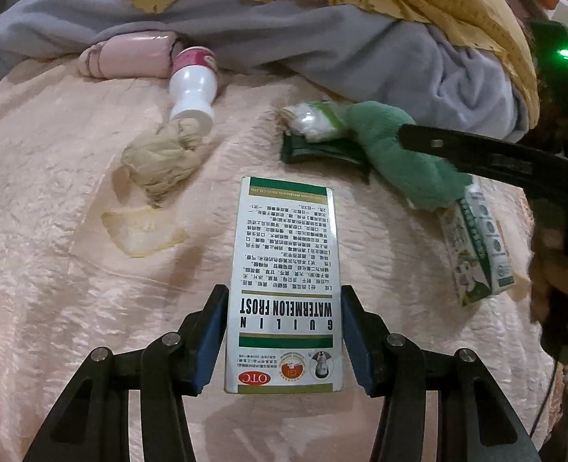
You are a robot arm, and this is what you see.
Question: quick q: point (97, 218) under 20 cm from the cam?
Answer: Yes.

Question: Tell me which of point (165, 205) and point (277, 175) is more distant from the lens. Reply in plain English.
Answer: Of point (165, 205) and point (277, 175), the camera is farther from point (277, 175).

Question: Kindly provide the distance between point (348, 49) and point (274, 218). Reply in plain English.
Answer: The estimated distance from point (274, 218) to point (348, 49) is 21.8 cm.

Question: camera to point (217, 363) distance pls
Reply in plain English.
Answer: As far as I can tell, point (217, 363) is 13.2 cm from the camera.

Question: Need depth of point (348, 49) from the camera. Reply in plain English.
Answer: In this image, the depth of point (348, 49) is roughly 21.0 cm.

Question: What's the camera's distance to point (274, 218)? Reply in plain English.
Answer: Point (274, 218) lies at roughly 11.8 cm from the camera.

Question: quick q: point (286, 146) under 30 cm from the cam?
Answer: Yes.

